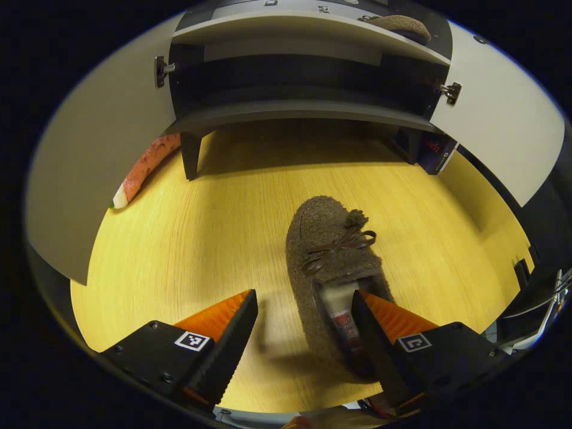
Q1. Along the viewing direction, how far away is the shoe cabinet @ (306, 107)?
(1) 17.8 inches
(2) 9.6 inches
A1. (2)

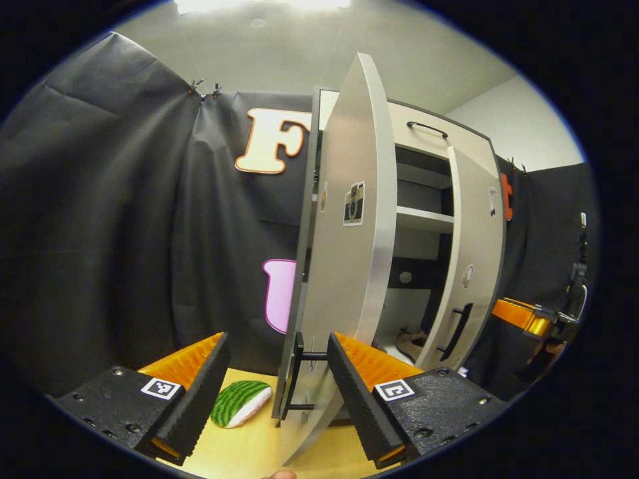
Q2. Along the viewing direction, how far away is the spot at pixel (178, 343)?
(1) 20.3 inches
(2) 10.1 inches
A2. (1)

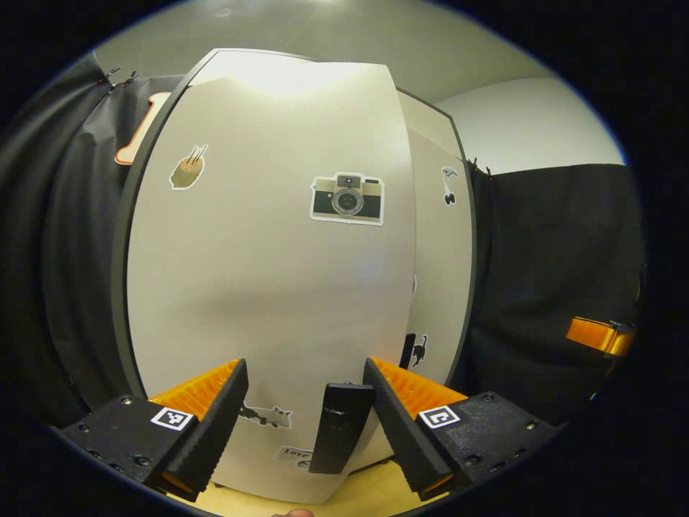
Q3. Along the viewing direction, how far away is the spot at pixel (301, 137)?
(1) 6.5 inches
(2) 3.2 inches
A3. (1)

